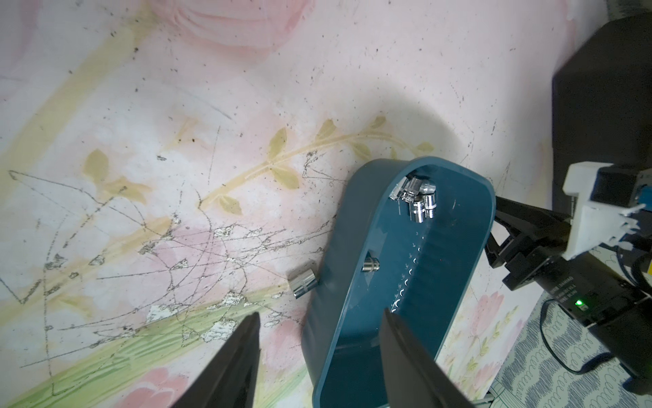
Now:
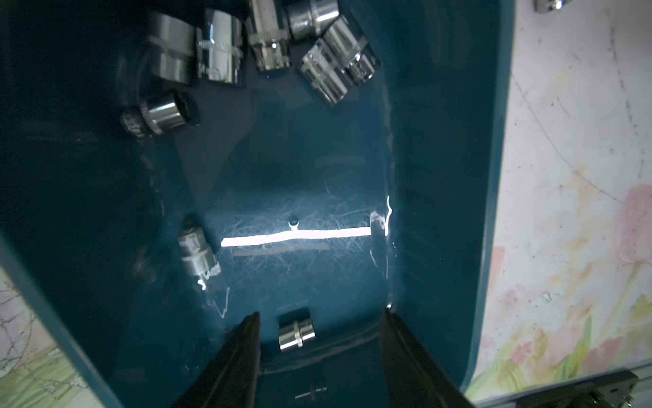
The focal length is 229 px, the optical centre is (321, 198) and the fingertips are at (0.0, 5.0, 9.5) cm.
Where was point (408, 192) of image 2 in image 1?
[423, 269]
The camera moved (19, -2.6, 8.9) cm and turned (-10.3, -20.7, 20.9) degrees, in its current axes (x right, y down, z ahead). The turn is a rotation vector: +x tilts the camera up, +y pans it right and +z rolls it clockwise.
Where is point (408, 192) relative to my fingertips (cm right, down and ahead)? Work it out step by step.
In image 1: (423, 269)
Lens distortion: small
Without the rotation = (423, 269) rotated by (10.3, 20.7, -20.9) degrees = (559, 172)
Shift in x = 559 - 408 = 151 px
Pixels from centre = 559 - 321 = 238 px
Depth = (focal length * move right - pixels from centre * move ahead) / shift = (229 * 19 - 238 * 8.9) / 151 = (4351 - 2118.2) / 151 = 2232.8 / 151 = 14.8 cm
Right of the camera = (x - centre x) * depth / focal length = (408 - 321) * 14.8 / 229 = 5.6 cm
Down from the camera = (y - centre y) * depth / focal length = (192 - 198) * 14.8 / 229 = -0.4 cm
From the fingertips = (right, down, depth) - fingertips = (5.6, -0.4, 14.8) - (0.0, 5.0, 9.5) = (5.6, -5.4, 5.3) cm
Between the fingers? no
